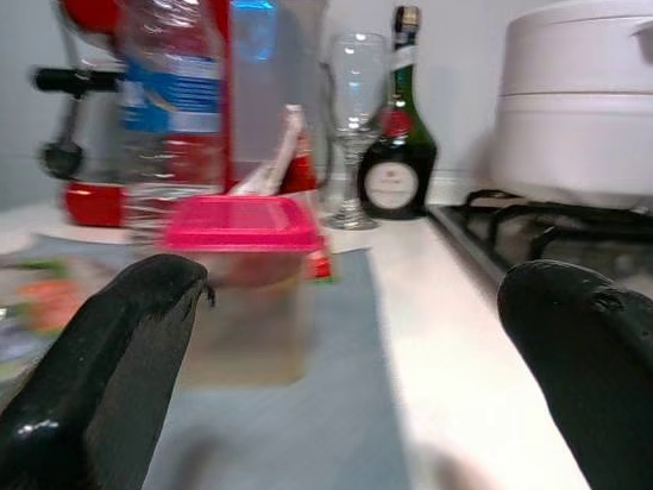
So how far away from us is point (231,460) in this picture, in centimeters? Just the number.
=> 14.8
Could you estimate how far point (572,209) is from the camera, in centimeters? Just the number.
=> 41.2
How much is the distance from point (504,293) to point (644,311), in centimeters? Just the number.
=> 3.1
Depth to point (504,293), please. (in centimeters) Just the number.
=> 10.1
How far does point (345,286) lie from the point of view of this shot, in centimeters? Just the number.
=> 31.1
Please determine how far apart point (231,460) and point (572,209) are. (in centimeters) Just the number.
=> 36.9
